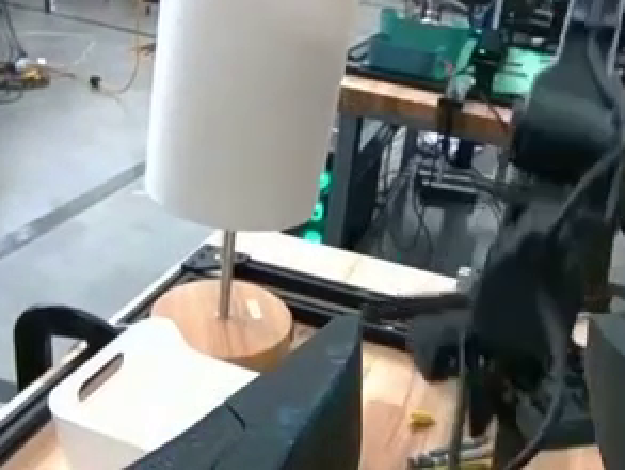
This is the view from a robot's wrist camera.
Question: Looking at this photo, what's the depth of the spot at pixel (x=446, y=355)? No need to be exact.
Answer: Maybe 0.4 m.

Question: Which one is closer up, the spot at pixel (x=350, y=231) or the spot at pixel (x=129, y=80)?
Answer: The spot at pixel (x=350, y=231), it seems.

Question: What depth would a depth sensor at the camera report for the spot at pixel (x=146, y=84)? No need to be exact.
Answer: Depth: 4.5 m.

